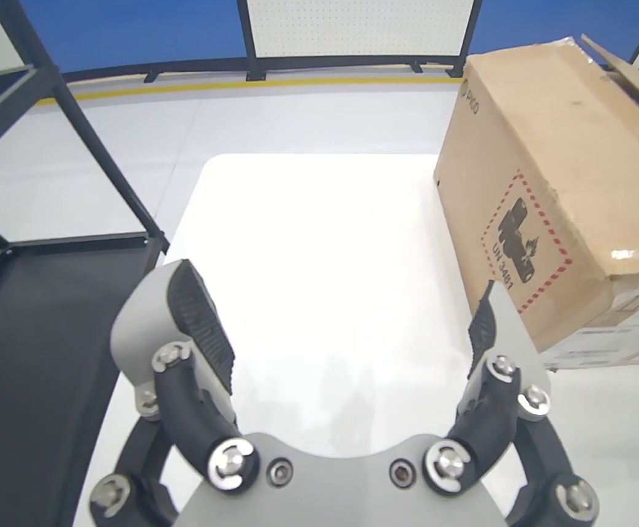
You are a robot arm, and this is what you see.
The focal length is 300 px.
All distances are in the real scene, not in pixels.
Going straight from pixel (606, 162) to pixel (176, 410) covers 28.5 centimetres.
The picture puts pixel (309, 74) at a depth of 211.8 centimetres.
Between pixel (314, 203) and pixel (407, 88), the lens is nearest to pixel (314, 203).
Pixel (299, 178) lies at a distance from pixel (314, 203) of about 6.1 centimetres.
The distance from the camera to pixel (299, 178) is 44.6 centimetres.
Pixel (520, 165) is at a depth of 21.4 centimetres.
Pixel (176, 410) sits 6.8 centimetres from the camera.
